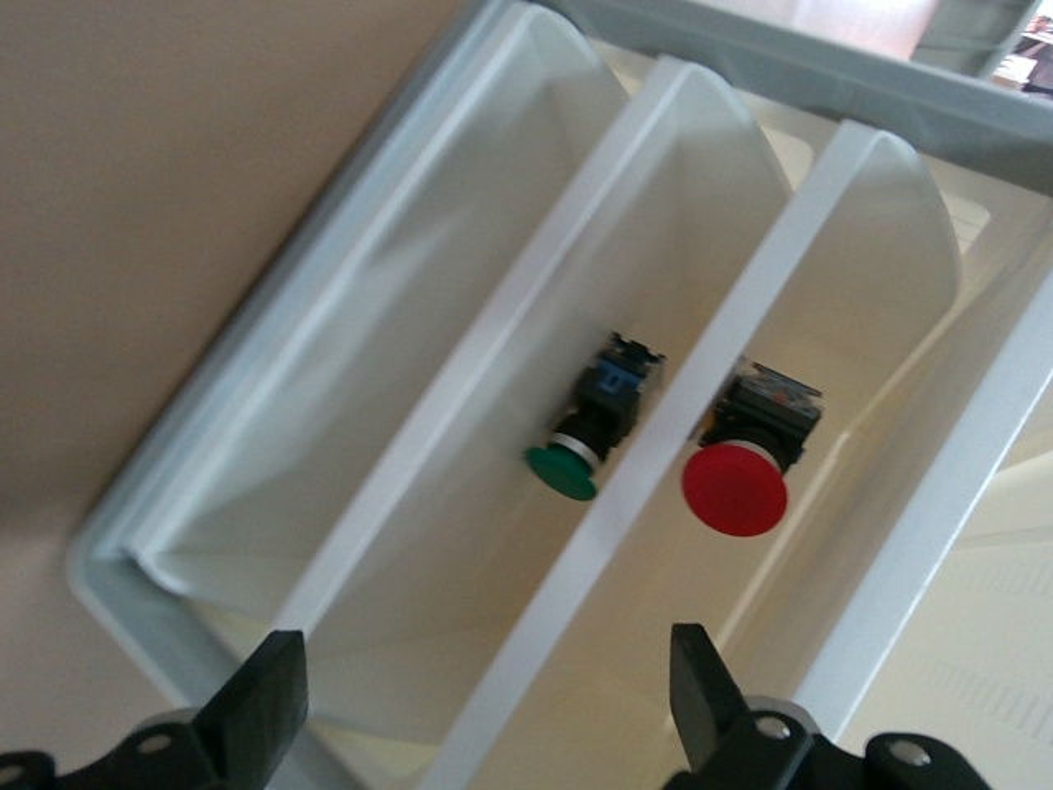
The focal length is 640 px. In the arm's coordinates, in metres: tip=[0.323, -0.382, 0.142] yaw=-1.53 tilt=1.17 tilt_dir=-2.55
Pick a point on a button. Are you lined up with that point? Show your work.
Button: pixel (736, 489)
Spot straight below the gripper: (155, 358)
Gap right in the picture ≈ 0.109 m
Gap up in the picture ≈ -0.052 m
Picture right, in the arm's axes = (cos(yaw), sin(yaw)) = (cos(-1.53), sin(-1.53)) = (0.041, -0.999)
Picture up, in the arm's axes = (-sin(yaw), cos(yaw)) = (0.999, 0.041)
Move = gap right * picture right + gap up * picture up = 0.109 * (0.041, -0.999) + (-0.052) * (0.999, 0.041) = (-0.047, -0.111) m
New position = tip + move = (0.323, -0.382) + (-0.047, -0.111) = (0.276, -0.493) m
Distance to move = sqrt((-0.047)^2 + (-0.111)^2) = 0.121 m
Lined up (within 0.02 m)? 0.121 >= 0.02, so no
